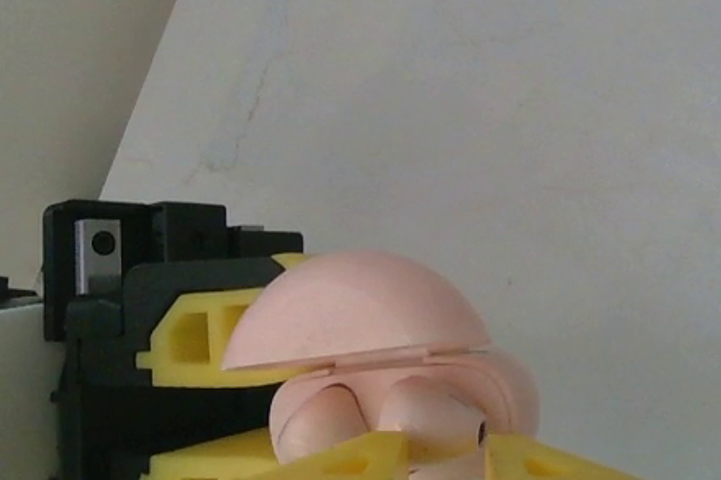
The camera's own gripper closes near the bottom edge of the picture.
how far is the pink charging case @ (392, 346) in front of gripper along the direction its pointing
0.8 cm
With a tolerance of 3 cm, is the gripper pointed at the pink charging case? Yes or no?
Yes
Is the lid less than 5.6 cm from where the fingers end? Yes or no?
Yes
